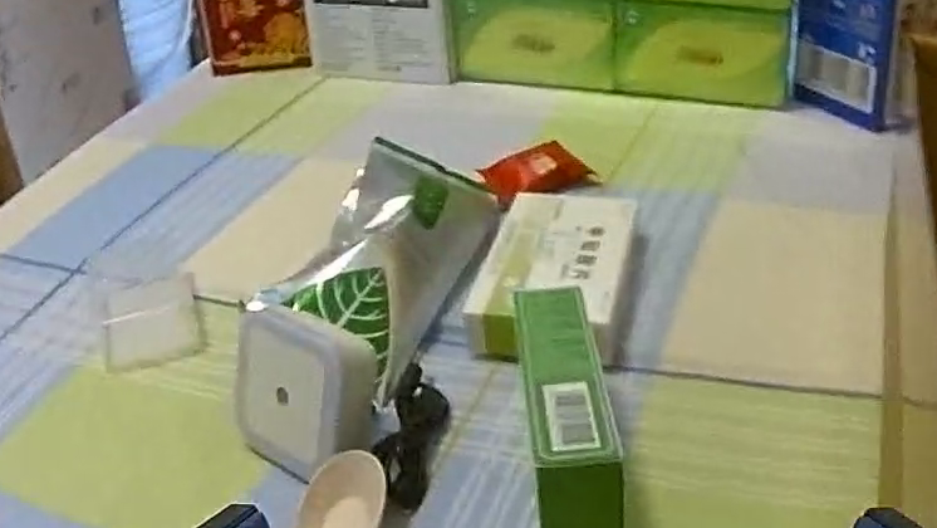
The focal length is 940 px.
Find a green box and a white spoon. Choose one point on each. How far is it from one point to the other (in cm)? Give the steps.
Green box: at (573, 434), depth ≈ 32.8 cm
White spoon: at (343, 502), depth ≈ 35.9 cm
Gap across the image ≈ 9.6 cm
Depth gap = 35.9 − 32.8 = 3.1 cm
Total distance = √(gap across the image² + depth gap²) = √(9.6² + 3.1²) = 10.1 cm
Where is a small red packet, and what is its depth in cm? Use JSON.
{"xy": [545, 167], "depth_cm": 58.7}
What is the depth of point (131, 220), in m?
0.591
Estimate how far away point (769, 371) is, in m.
0.441
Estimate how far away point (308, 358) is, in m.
0.371
